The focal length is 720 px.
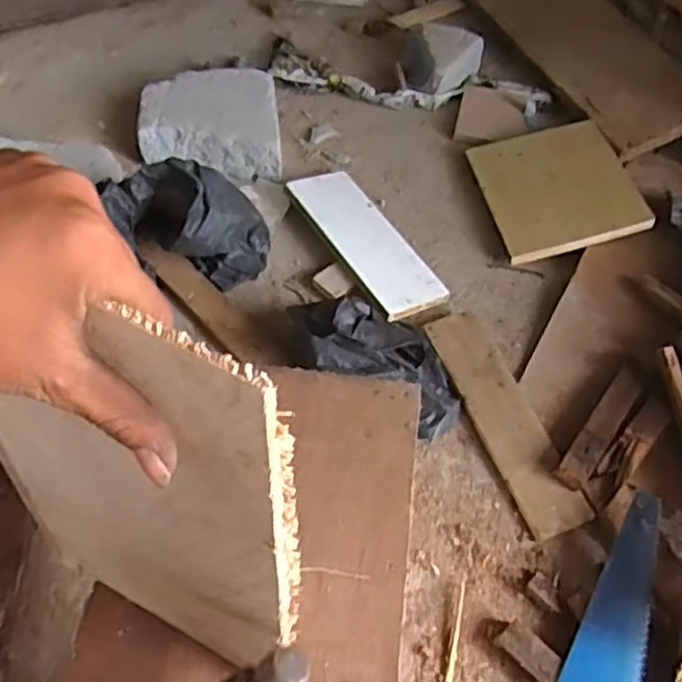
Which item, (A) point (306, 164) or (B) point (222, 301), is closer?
(B) point (222, 301)

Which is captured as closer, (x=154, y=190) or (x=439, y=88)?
(x=154, y=190)

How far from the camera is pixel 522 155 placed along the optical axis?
3.505ft

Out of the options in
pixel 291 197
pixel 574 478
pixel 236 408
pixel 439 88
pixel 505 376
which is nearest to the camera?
pixel 236 408

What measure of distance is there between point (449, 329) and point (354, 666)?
0.50 m

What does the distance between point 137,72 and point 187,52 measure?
96 millimetres

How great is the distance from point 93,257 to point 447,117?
3.328 feet

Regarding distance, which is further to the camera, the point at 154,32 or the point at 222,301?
the point at 154,32

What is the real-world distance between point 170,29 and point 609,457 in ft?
3.38

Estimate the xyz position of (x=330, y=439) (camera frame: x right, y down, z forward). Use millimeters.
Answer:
(-9, 81, 588)

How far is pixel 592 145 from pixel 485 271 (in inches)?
10.77

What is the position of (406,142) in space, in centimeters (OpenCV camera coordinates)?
(10.2, -31.2, 112.5)

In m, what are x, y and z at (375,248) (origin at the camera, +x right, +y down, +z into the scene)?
(0.047, -0.124, 0.966)

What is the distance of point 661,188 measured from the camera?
41.49 inches

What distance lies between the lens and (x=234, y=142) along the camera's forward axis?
1.03 metres

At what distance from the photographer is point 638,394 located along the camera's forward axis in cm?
84.0

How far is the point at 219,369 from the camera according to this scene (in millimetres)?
223

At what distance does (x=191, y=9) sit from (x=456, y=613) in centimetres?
111.4

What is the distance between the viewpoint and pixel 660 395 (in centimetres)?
83.7

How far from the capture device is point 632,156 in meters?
1.10

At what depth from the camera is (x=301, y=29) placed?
1.28 m

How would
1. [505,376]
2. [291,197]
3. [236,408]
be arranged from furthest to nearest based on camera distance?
[291,197] → [505,376] → [236,408]

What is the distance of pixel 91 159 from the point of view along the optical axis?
3.263ft
